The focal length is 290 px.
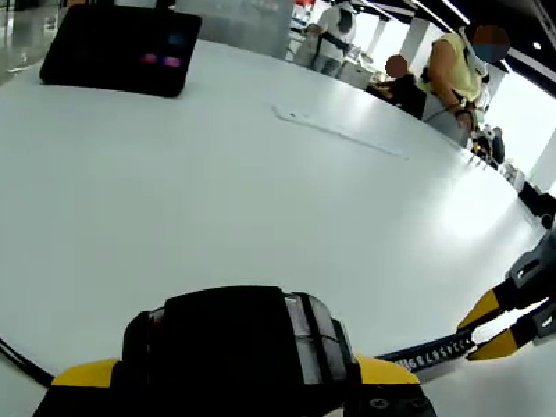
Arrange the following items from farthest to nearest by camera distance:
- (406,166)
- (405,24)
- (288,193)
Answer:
(405,24) > (406,166) > (288,193)

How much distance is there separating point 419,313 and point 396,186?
25.1cm

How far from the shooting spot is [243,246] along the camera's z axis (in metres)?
0.223

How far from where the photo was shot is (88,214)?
185 millimetres

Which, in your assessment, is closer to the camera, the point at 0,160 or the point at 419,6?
the point at 0,160

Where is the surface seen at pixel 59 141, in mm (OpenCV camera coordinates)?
(-221, -74, 235)

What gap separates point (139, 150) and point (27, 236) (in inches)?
5.76

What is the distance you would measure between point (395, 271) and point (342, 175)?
159 mm

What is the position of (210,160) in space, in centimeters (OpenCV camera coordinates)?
(-6.9, -5.0, 29.7)

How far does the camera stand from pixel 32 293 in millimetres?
123

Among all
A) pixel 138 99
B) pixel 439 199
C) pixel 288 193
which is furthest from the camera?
pixel 439 199

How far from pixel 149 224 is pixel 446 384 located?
27.6cm

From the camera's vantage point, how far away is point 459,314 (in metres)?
0.261

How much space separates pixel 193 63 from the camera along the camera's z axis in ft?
1.936

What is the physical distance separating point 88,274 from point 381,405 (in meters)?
0.171

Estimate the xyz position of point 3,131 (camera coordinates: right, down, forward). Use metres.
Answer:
(-0.306, -0.097, 0.216)

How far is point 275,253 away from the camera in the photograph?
23.0cm

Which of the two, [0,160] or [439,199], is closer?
[0,160]

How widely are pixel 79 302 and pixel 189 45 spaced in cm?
39.1

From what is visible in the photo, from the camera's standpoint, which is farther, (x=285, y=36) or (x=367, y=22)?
(x=367, y=22)

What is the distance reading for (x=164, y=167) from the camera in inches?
10.29

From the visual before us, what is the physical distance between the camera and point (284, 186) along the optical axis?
31.1 centimetres

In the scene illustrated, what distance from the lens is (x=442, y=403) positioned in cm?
16.9
